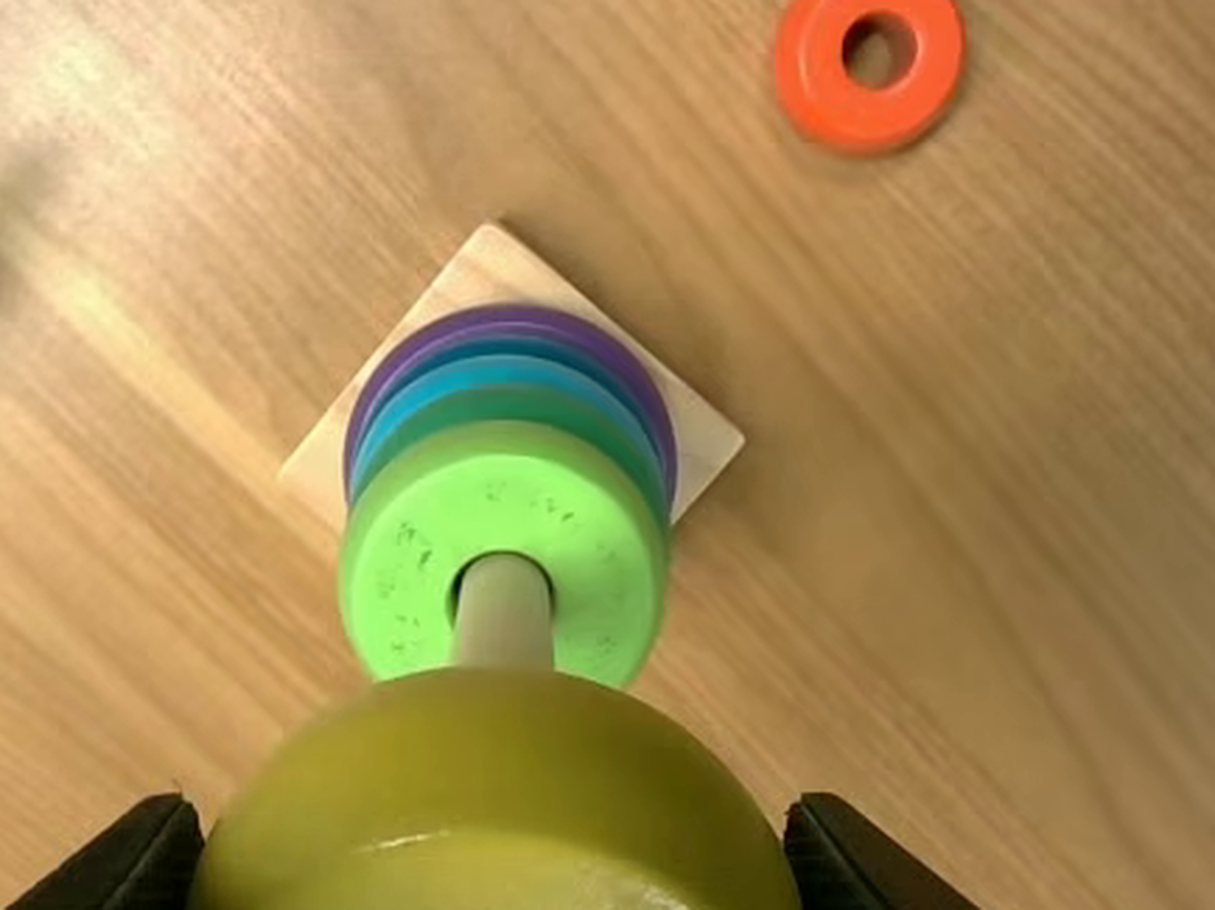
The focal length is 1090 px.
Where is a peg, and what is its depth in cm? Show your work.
Position in the image: (508, 617)
Endpoints: (457, 610), (552, 610)
Size in the image = 552 − 457 = 95 px
Actual size ≈ 1.4 cm
Distance = focal length × actual size ÷ size in the image = 1090 × 1.4 ÷ 95 = 16.1 cm
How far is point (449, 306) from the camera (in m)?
0.259
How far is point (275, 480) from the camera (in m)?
0.290
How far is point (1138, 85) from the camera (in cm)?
26.4
